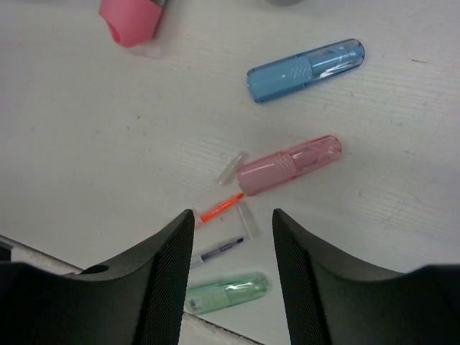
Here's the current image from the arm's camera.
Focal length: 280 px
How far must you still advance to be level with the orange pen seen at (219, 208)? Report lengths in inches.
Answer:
2.3in
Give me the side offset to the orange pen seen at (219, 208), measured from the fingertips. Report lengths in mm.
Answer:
left 13mm
